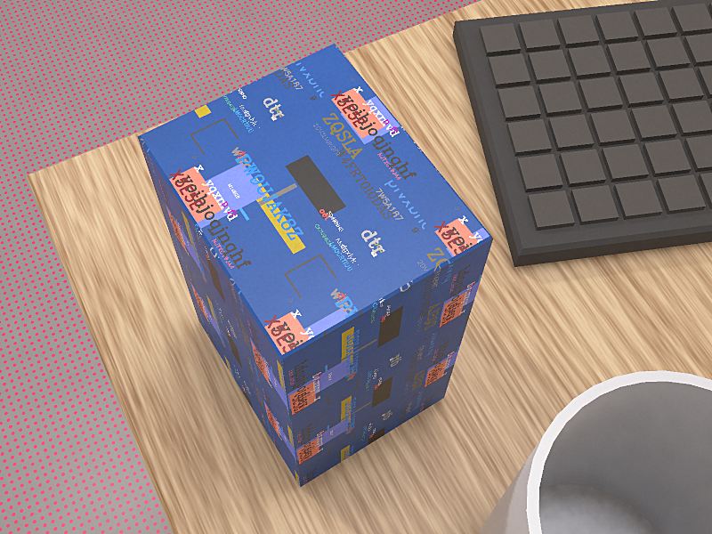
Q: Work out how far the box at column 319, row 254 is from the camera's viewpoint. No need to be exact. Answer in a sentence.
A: The camera sees the box at column 319, row 254 at a depth of 0.23m.
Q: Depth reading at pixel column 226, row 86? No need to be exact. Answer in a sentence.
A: From where the picture was taken, pixel column 226, row 86 is about 1.39m away.
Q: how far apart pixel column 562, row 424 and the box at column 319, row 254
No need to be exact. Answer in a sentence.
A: The Euclidean distance from pixel column 562, row 424 to the box at column 319, row 254 measures 0.08m.
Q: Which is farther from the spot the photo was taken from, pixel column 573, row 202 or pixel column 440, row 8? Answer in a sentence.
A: Between pixel column 440, row 8 and pixel column 573, row 202, the one that lies farther from the camera is pixel column 440, row 8.
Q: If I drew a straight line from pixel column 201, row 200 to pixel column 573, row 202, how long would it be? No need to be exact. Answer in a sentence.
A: The vector from pixel column 201, row 200 to pixel column 573, row 202 has a length of 0.19m.
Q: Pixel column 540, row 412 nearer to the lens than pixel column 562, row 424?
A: No
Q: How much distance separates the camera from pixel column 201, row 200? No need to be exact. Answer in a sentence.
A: The camera sees pixel column 201, row 200 at a depth of 0.24m.
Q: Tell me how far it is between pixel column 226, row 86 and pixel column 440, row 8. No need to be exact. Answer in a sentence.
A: Pixel column 226, row 86 and pixel column 440, row 8 are 0.38m apart.
